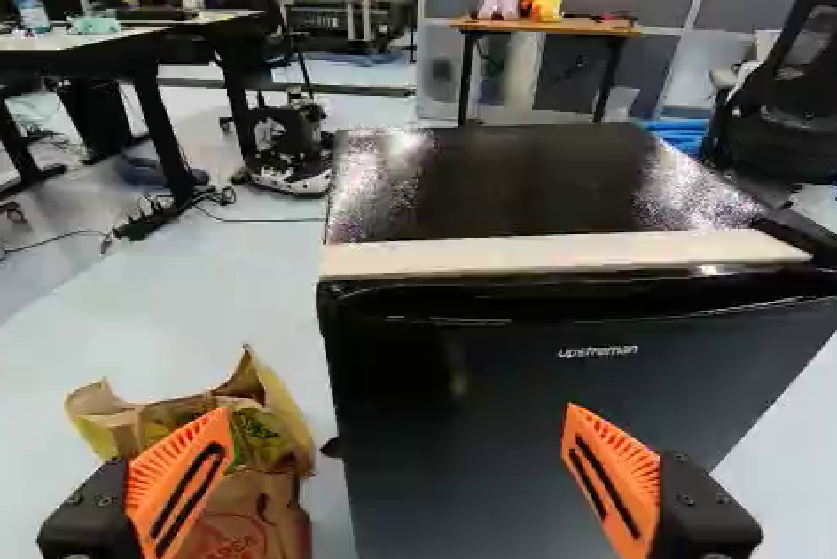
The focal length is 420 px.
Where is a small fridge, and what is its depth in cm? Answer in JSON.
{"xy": [515, 274], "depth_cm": 34.5}
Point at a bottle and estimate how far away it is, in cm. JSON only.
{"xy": [31, 11], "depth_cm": 151.4}
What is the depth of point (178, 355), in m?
1.360
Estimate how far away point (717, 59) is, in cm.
251.7
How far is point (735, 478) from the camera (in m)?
1.022
